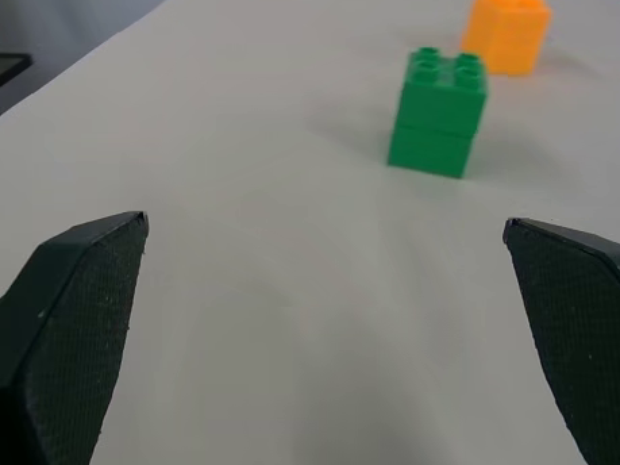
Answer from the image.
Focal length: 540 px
pixel [524, 22] to pixel [260, 453] dist (millimeters)	260
sensor-to-pixel [561, 269] distance (millimeters)	86
farther of pixel [524, 22] and pixel [453, 212]	pixel [524, 22]
which farther pixel [88, 404] vs pixel [260, 453]	pixel [260, 453]
